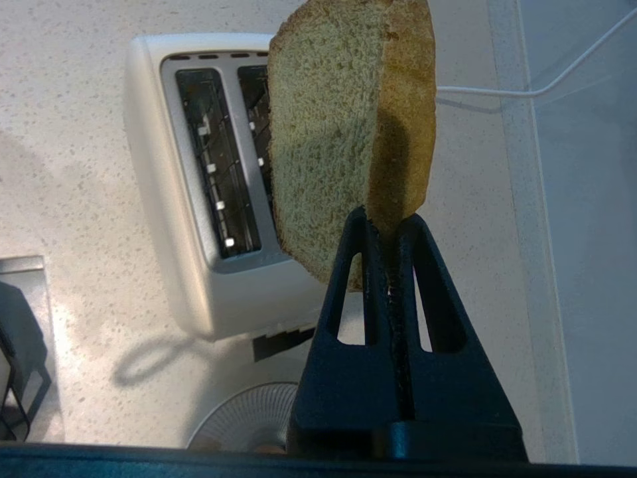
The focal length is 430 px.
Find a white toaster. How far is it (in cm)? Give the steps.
Position in the image: (201, 200)
Edges: (187, 33), (252, 336)
Size in pixels = √((252 − 187)² + (336 − 33)²) = 310 px
Actual size ≈ 20.9 cm
Distance from the camera = focal length × actual size ÷ size in pixels = 430 × 20.9 ÷ 310 = 29.0 cm
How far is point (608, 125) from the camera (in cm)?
53.7
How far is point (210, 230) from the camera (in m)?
0.277
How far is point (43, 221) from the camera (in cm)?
37.7
